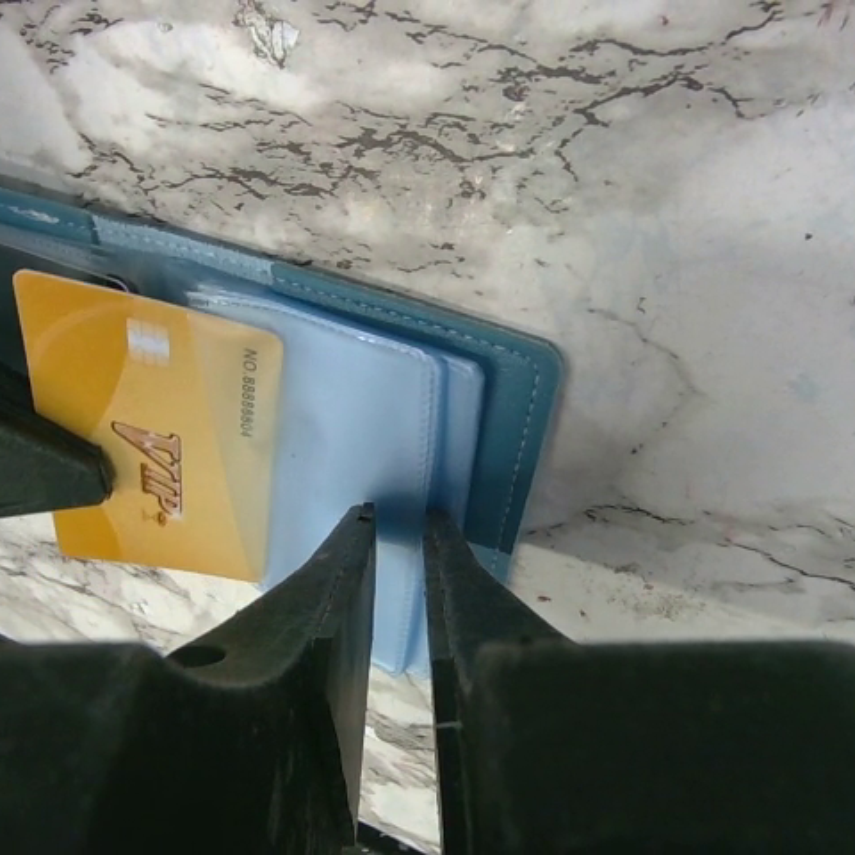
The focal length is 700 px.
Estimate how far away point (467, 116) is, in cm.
10.5
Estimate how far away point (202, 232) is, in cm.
14.1
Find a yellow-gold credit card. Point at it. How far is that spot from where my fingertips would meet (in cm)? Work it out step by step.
Where the fingertips would meet: pixel (403, 524), depth: about 14.9 cm
Yellow-gold credit card: pixel (170, 387), depth: about 15.0 cm
Forward = object depth - fingertip depth = 15.0 - 14.9 = 0.1 cm
Right of the fingertips: about -5.0 cm
Down from the fingertips: about -2.9 cm
Distance = sqrt(forward^2 + right^2 + down^2) = sqrt(0.1^2 + (-5.0)^2 + (-2.9)^2) = 5.8 cm
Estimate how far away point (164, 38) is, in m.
0.120
